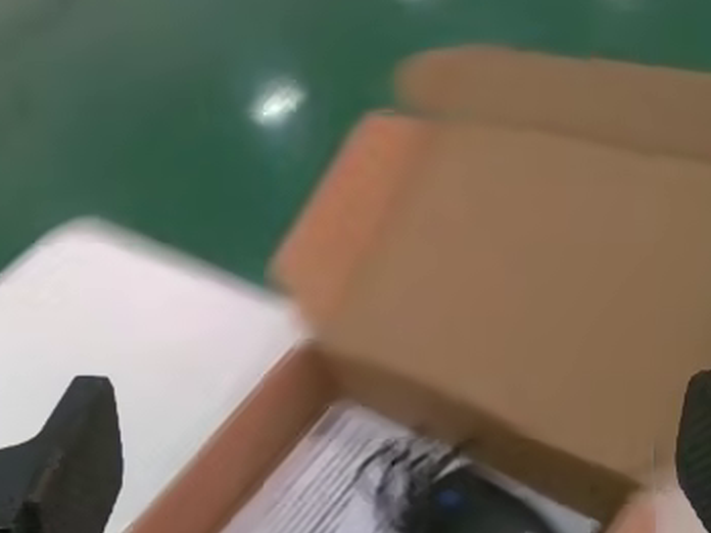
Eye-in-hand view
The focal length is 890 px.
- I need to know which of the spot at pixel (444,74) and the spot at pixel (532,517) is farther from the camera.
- the spot at pixel (444,74)
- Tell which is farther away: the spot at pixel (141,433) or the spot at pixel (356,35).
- the spot at pixel (356,35)
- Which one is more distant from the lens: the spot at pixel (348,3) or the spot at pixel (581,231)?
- the spot at pixel (348,3)
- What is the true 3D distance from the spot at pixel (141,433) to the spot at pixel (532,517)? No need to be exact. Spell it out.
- thirty centimetres
